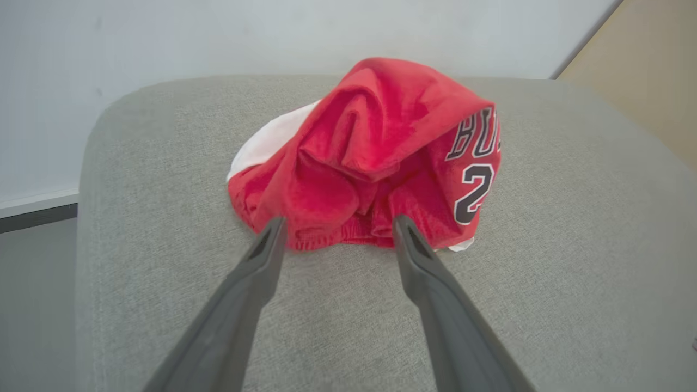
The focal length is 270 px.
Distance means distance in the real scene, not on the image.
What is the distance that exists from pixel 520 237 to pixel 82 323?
0.324 meters

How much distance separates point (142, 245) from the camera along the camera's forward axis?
0.143 metres

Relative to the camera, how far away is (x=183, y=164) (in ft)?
0.583

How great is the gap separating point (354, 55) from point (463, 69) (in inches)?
13.18

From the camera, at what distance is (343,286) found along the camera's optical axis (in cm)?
16.9

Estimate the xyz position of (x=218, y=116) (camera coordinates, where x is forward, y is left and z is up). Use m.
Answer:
(0.213, 0.104, 0.064)

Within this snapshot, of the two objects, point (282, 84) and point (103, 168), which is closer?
point (103, 168)

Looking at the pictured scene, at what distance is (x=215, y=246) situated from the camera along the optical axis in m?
0.155

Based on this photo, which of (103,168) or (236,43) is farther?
(236,43)

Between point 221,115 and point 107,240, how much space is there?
0.398 feet

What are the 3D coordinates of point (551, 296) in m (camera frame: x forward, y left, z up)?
(0.219, -0.174, -0.087)

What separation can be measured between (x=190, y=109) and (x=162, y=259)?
12.4cm

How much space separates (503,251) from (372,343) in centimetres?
15.6

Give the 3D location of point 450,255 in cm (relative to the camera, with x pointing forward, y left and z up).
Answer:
(21.4, -8.5, -4.9)

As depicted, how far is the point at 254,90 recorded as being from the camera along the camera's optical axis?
0.250 metres

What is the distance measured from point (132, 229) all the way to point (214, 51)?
0.372 m

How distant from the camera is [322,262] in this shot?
17.2cm

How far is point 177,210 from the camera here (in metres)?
0.159

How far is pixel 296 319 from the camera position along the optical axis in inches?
5.86

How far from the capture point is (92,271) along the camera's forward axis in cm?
13.0

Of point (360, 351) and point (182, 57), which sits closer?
point (360, 351)

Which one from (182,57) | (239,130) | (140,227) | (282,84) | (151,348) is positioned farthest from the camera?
(182,57)

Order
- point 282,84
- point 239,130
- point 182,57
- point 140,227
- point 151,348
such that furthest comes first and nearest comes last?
point 182,57 → point 282,84 → point 239,130 → point 140,227 → point 151,348
